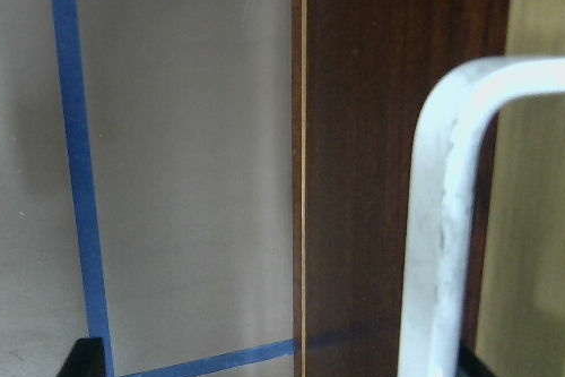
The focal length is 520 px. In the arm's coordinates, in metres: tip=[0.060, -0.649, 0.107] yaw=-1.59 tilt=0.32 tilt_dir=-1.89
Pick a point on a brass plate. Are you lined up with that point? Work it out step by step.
Brass plate: pixel (533, 169)
Where the gripper would land: (180, 231)
Gap right in the picture ≈ 0.059 m
Gap up in the picture ≈ 0.058 m
Picture right, in the arm's axes = (cos(yaw), sin(yaw)) = (cos(-1.59), sin(-1.59)) = (-0.019, -1.000)
Picture up, in the arm's axes = (-sin(yaw), cos(yaw)) = (1.000, -0.019)
Move = gap right × picture right + gap up × picture up = 0.059 × (-0.019, -1.000) + 0.058 × (1.000, -0.019) = (0.057, -0.060) m
Target = tip + move = (0.060, -0.649) + (0.057, -0.060) = (0.117, -0.709) m
Length of the move = √(0.057² + (-0.060)²) = 0.083 m
Lined up (within 0.02 m)? 0.083 ≥ 0.02, so no
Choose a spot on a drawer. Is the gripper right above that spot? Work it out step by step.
Drawer: pixel (381, 54)
Where the gripper would land: (180, 231)
Gap right in the picture ≈ 0.064 m
Gap up in the picture ≈ 0.085 m
Picture right, in the arm's axes = (cos(yaw), sin(yaw)) = (cos(-1.59), sin(-1.59)) = (-0.019, -1.000)
Picture up, in the arm's axes = (-sin(yaw), cos(yaw)) = (1.000, -0.019)
Move = gap right × picture right + gap up × picture up = 0.064 × (-0.019, -1.000) + 0.085 × (1.000, -0.019) = (0.084, -0.066) m
Target = tip + move = (0.060, -0.649) + (0.084, -0.066) = (0.144, -0.715) m
Length of the move = √(0.084² + (-0.066)²) = 0.107 m
Lined up (within 0.02 m)? 0.107 ≥ 0.02, so no
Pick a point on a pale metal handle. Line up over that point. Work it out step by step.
Pale metal handle: pixel (443, 225)
Where the gripper would land: (180, 231)
Gap right in the picture ≈ 0.037 m
Gap up in the picture ≈ 0.045 m
Picture right, in the arm's axes = (cos(yaw), sin(yaw)) = (cos(-1.59), sin(-1.59)) = (-0.019, -1.000)
Picture up, in the arm's axes = (-sin(yaw), cos(yaw)) = (1.000, -0.019)
Move = gap right × picture right + gap up × picture up = 0.037 × (-0.019, -1.000) + 0.045 × (1.000, -0.019) = (0.044, -0.038) m
Target = tip + move = (0.060, -0.649) + (0.044, -0.038) = (0.104, -0.687) m
Length of the move = √(0.044² + (-0.038)²) = 0.058 m
Lined up before the move (within 0.02 m)? 0.058 ≥ 0.02, so no
